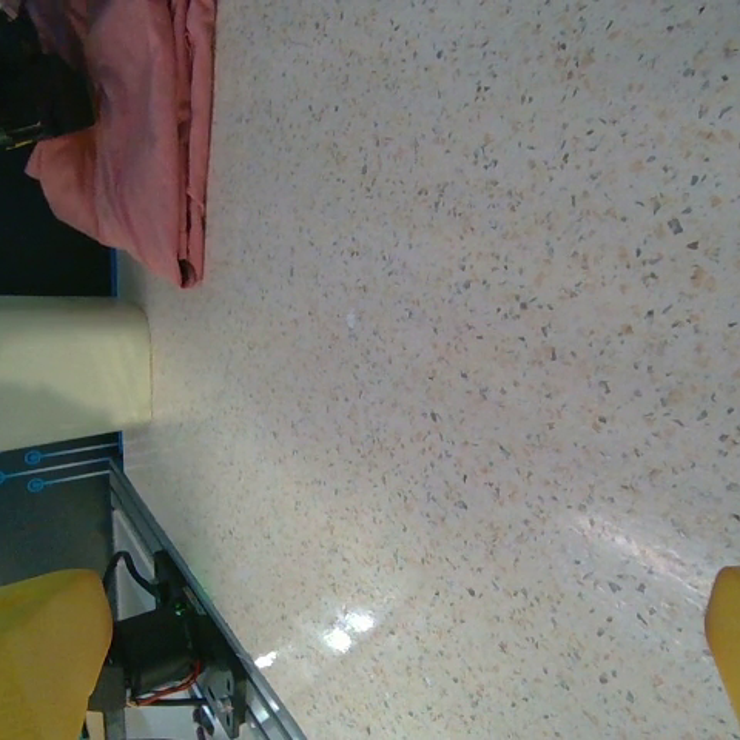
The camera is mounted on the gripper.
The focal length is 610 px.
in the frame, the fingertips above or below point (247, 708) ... above
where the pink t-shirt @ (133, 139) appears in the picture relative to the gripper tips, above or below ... above
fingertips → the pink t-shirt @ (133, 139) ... 0.446 m
